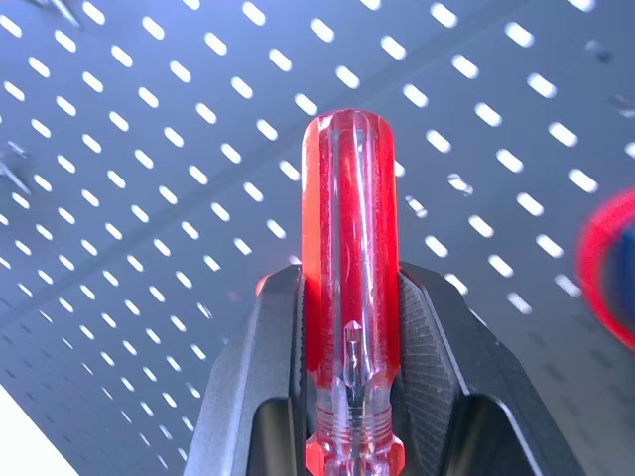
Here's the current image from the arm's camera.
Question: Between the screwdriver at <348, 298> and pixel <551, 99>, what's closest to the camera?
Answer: The screwdriver at <348, 298>.

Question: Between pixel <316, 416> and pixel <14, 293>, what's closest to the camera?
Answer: Pixel <316, 416>.

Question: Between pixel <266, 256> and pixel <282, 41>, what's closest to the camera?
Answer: Pixel <282, 41>.

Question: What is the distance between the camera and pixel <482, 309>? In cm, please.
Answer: 18.8 cm.

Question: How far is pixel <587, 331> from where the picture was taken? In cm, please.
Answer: 17.9 cm.

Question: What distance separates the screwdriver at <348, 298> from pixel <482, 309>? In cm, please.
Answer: 12.9 cm.

